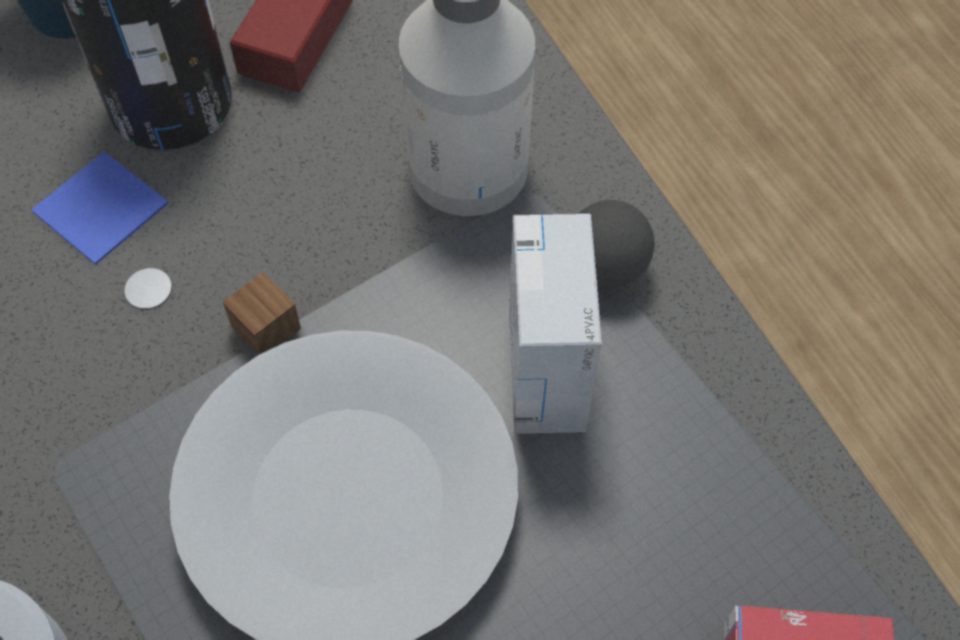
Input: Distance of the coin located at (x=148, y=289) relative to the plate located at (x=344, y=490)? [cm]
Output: 14.8 centimeters.
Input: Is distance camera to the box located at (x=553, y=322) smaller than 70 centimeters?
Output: Yep.
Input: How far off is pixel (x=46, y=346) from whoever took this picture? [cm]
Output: 60.6 centimeters.
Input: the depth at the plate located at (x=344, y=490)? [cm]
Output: 56.4 centimeters.
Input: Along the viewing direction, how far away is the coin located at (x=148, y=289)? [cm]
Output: 61.9 centimeters.
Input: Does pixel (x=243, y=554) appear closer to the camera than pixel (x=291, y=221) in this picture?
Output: Yep.
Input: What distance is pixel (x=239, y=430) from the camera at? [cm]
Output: 57.0 centimeters.
